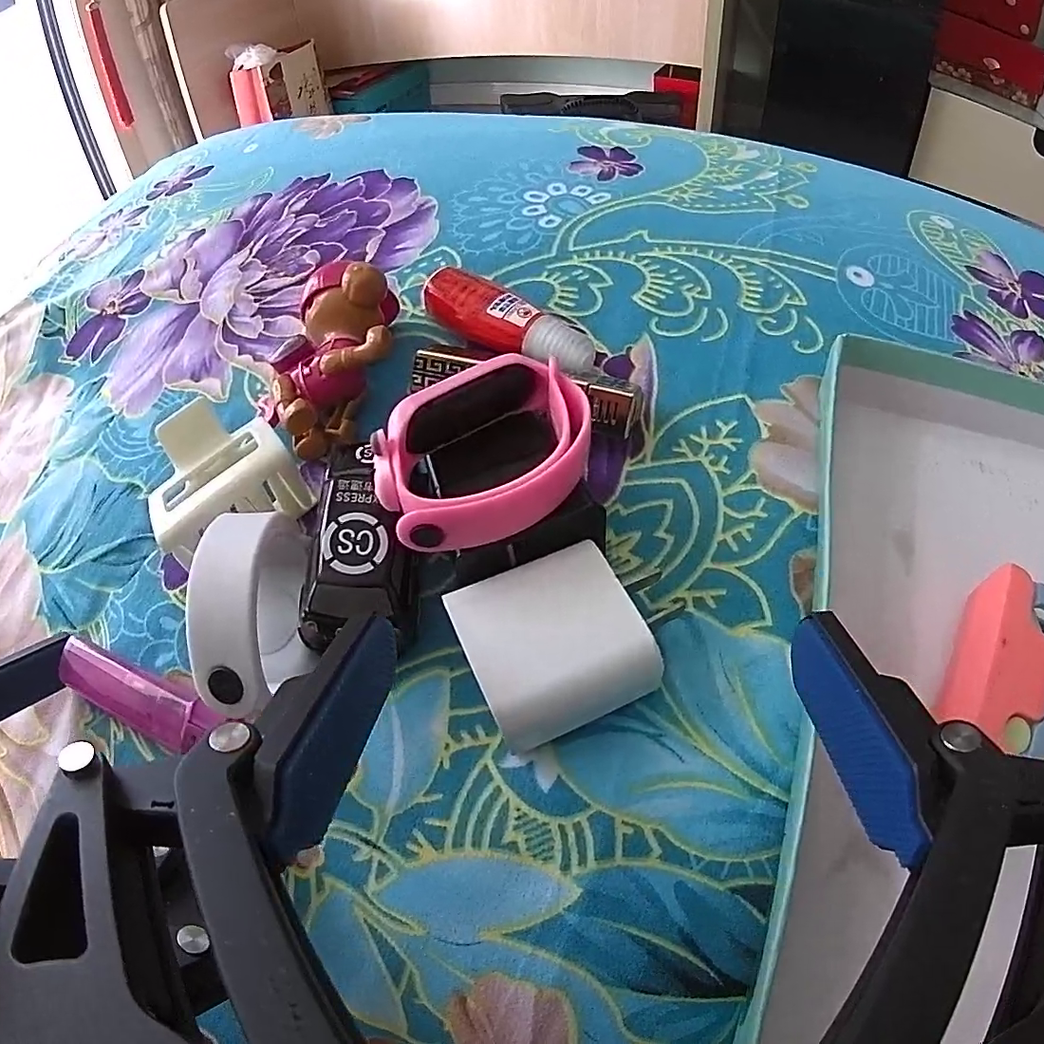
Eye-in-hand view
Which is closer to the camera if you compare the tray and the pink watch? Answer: the pink watch
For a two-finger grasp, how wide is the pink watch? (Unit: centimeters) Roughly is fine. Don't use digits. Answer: six centimetres
